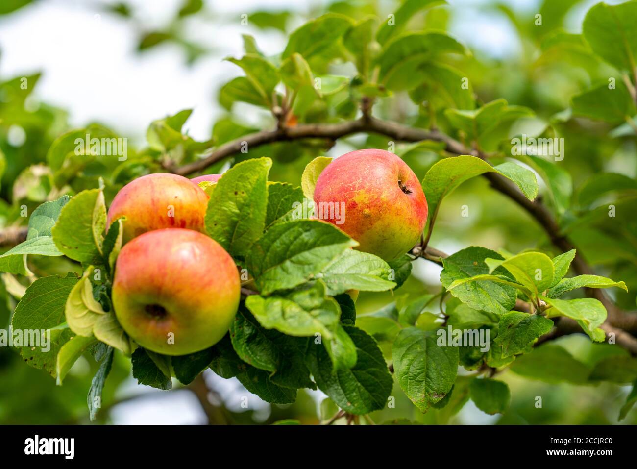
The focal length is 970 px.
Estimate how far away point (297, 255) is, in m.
0.514
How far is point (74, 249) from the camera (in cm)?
52.1
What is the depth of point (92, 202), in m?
0.516
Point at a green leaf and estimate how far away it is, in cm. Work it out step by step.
Position in the image: (464, 173)
Edges: (422, 183), (532, 173)
Apparent size = √((532 - 422)² + (183 - 173)²) = 110 px
Physical size ≈ 6.7 cm
Depth = focal length × physical size / apparent size = 970 × 6.7 / 110 = 59.1 cm
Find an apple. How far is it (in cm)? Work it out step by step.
Position in the image: (176, 290)
Edges: (122, 248), (227, 331)
Apparent size = √((227 - 122)² + (331 - 248)²) = 134 px
Physical size ≈ 6.8 cm
Depth = focal length × physical size / apparent size = 970 × 6.8 / 134 = 49.2 cm
